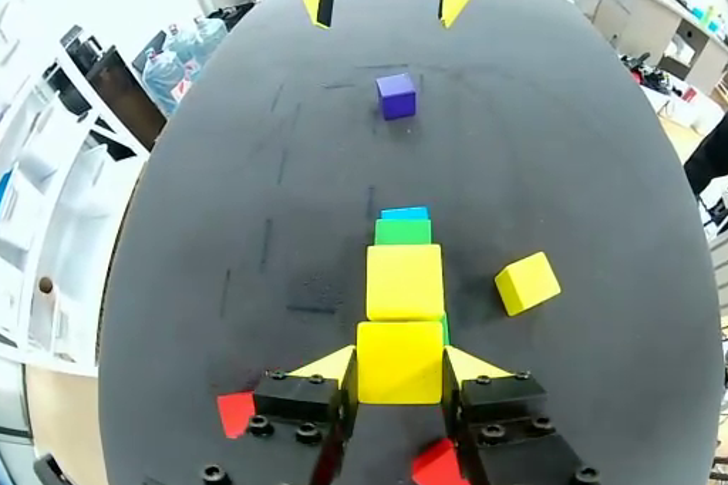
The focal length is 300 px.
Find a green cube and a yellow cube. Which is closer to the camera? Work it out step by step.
Green cube: at (393, 231), depth ~ 16.0 cm
Yellow cube: at (400, 354), depth ~ 10.2 cm
Comparison: 10.2 < 16.0
Answer: yellow cube
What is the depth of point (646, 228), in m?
0.217
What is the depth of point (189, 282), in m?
0.214
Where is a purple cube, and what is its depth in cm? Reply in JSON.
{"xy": [395, 88], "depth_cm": 24.6}
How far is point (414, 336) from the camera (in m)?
0.105
